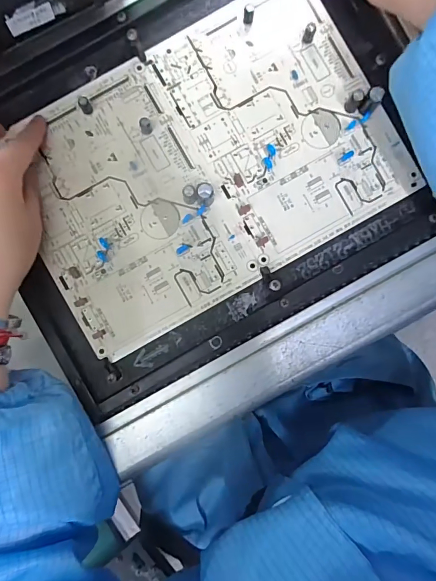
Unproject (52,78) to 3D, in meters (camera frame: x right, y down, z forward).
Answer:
(-0.131, -0.166, 0.298)

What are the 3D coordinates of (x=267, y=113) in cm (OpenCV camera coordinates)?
(3.8, -13.8, 30.1)

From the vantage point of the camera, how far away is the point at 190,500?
0.449 meters

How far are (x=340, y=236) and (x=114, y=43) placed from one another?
23.1 centimetres

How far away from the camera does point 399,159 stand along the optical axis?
0.300m

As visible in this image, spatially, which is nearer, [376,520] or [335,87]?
[376,520]

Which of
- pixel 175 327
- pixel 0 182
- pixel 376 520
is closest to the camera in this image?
pixel 376 520

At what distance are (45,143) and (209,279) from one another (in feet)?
0.543

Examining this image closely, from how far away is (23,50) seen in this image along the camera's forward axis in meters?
0.297

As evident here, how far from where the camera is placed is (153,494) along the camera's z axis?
48.7cm

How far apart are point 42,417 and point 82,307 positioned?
0.092 metres

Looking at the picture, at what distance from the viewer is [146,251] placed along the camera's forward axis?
292 mm

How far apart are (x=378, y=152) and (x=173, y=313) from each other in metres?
0.203

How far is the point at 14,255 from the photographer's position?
0.774 feet

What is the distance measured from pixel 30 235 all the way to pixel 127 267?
7.1 cm

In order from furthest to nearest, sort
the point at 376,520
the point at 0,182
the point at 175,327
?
the point at 175,327 → the point at 0,182 → the point at 376,520

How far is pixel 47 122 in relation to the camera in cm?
29.4

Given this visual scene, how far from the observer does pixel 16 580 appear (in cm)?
21.2

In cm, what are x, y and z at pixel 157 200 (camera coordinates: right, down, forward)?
(-4.7, -7.0, 29.5)

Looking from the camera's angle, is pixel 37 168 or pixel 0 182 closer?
pixel 0 182

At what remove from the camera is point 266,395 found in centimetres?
27.9

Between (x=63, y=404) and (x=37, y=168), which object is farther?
(x=37, y=168)

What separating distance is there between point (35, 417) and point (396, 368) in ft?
1.265
